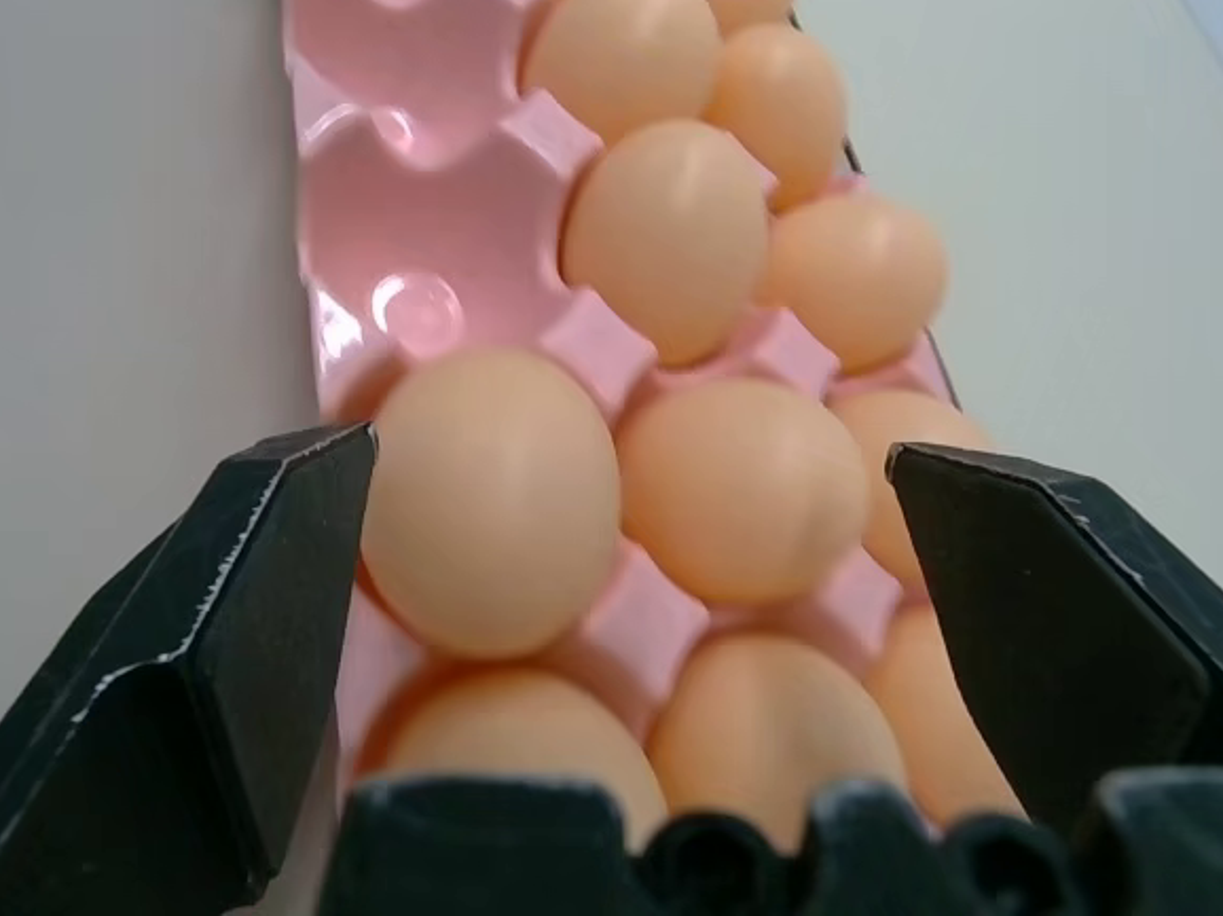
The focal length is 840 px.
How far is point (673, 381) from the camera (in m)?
0.152
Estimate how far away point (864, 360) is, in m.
0.177
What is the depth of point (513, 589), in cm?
11.0
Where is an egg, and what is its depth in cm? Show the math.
Location: (489, 498)
Opposite edges: (478, 658), (513, 349)
Size in pixels = √((513 − 478)² + (658 − 349)²) = 311 px
Real size ≈ 4.5 cm
Distance = focal length × real size ÷ size in pixels = 840 × 4.5 ÷ 311 = 12.2 cm
